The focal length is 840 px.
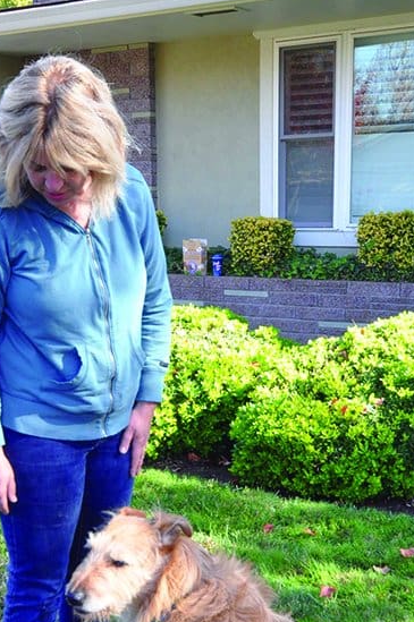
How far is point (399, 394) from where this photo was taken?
5607 mm

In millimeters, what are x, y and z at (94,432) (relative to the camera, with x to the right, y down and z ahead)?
(-365, 394, 2710)

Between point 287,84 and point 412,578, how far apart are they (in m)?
7.00

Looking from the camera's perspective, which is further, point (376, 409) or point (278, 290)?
point (278, 290)

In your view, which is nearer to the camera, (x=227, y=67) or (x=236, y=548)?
(x=236, y=548)

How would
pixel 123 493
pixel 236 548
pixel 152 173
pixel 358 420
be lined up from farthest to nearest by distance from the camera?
1. pixel 152 173
2. pixel 358 420
3. pixel 236 548
4. pixel 123 493

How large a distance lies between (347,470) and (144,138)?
21.2 feet

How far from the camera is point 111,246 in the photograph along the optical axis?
8.98ft

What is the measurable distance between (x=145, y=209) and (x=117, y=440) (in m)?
0.79

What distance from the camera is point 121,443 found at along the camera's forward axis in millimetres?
2891

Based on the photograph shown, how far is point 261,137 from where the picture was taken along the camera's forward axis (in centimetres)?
1017

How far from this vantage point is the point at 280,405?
18.6 ft

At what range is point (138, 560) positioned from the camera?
8.13 ft

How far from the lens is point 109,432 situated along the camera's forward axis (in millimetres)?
2782

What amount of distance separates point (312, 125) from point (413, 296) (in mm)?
2694

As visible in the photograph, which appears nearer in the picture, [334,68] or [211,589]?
[211,589]

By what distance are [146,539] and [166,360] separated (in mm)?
771

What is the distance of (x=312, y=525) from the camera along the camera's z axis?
16.6 ft

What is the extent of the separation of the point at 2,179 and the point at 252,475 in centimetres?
379

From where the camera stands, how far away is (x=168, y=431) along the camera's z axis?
20.5ft

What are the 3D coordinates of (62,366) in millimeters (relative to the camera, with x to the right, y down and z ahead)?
(-444, 172, 2583)

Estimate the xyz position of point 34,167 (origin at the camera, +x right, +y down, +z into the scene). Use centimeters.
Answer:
(-49, -40, 244)

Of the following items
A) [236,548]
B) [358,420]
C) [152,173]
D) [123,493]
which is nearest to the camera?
[123,493]
